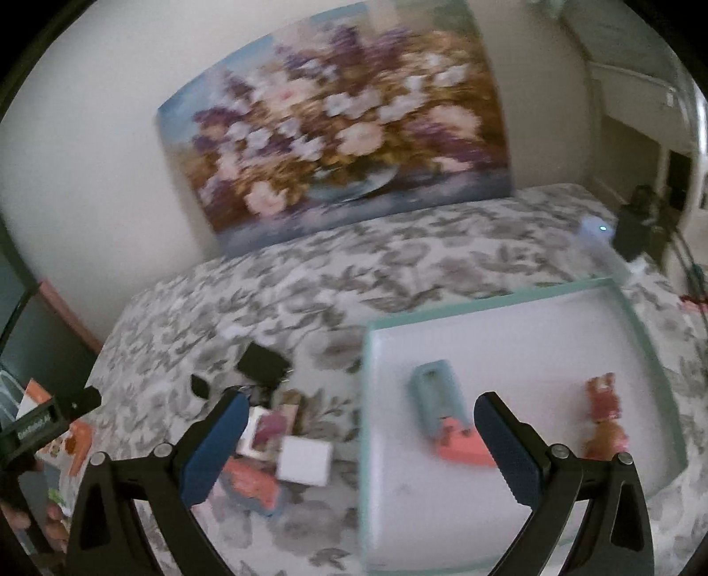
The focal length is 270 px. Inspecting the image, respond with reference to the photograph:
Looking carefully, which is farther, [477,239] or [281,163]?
[281,163]

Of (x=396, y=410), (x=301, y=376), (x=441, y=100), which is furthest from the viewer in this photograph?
(x=441, y=100)

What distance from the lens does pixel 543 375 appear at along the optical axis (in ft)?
0.66

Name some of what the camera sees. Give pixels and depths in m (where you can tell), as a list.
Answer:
- teal tray [635,323]
- blue-grey case [436,395]: 0.212 m

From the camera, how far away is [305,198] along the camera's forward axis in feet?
1.46

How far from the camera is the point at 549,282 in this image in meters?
0.26

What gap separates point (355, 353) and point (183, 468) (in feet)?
0.77

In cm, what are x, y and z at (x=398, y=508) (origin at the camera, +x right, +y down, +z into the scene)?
(3.1, 15.5, 17.3)

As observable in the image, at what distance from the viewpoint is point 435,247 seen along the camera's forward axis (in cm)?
36.0

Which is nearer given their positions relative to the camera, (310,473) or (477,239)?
(310,473)

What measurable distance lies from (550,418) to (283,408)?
9.64 inches

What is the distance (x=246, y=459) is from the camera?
8.92 inches

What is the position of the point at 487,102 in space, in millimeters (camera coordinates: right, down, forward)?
(202, -328, 295)

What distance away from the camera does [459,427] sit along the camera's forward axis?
186mm

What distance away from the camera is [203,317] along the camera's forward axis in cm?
43.0

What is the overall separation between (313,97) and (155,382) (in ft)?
1.75

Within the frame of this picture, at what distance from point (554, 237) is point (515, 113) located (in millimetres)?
260

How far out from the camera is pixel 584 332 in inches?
8.20
